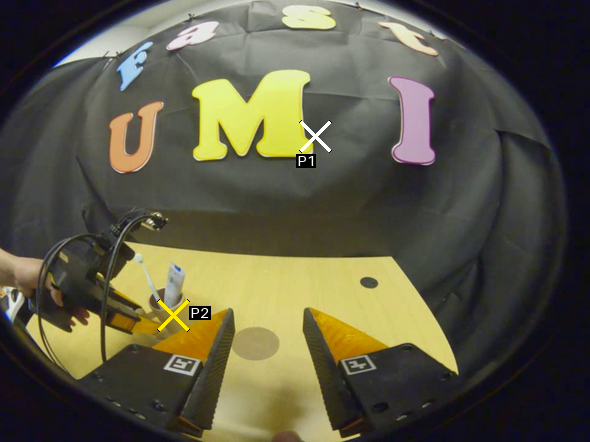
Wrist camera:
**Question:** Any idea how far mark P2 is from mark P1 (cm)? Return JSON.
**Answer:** {"answer_cm": 55.4}

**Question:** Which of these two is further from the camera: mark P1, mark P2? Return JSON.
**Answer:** {"answer": "mark P1"}

